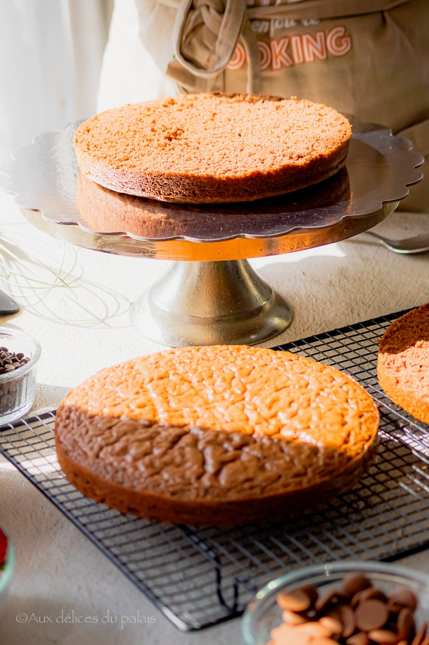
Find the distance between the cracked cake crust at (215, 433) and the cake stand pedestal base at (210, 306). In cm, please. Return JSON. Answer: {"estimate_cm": 28.3}
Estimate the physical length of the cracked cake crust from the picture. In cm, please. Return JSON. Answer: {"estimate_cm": 19.5}
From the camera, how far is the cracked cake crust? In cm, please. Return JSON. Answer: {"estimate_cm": 70.5}
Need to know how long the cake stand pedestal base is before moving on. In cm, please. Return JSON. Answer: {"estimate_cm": 13.3}
